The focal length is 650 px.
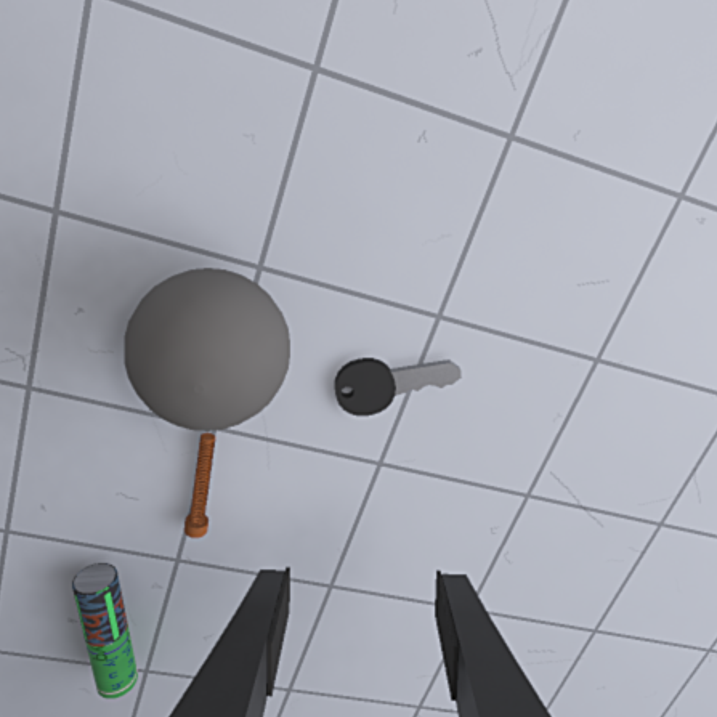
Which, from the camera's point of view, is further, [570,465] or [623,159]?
[570,465]

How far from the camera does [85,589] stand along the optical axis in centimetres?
21.7

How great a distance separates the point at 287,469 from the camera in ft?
0.71

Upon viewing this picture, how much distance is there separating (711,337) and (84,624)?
0.23 m

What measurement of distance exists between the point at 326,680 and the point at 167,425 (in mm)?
131

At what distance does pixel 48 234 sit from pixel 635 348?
7.11 inches

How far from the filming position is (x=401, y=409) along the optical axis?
0.21 metres

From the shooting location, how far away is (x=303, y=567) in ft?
0.78

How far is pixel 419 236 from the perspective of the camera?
0.608 ft

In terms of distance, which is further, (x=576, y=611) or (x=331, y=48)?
(x=576, y=611)

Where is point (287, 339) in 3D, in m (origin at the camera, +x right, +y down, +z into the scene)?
(-0.018, -0.005, 0.169)

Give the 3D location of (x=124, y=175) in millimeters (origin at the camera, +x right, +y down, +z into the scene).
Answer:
(-62, -49, 170)

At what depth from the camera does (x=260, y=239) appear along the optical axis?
0.595 feet

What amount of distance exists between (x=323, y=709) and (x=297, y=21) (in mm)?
255

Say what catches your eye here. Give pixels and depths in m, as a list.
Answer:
- battery (105,629): 0.223 m
- key (387,382): 0.202 m
- ball (207,348): 0.151 m
- bolt (201,488): 0.210 m

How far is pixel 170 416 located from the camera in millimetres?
160

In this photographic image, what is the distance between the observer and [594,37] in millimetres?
165

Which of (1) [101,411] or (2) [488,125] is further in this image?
(1) [101,411]
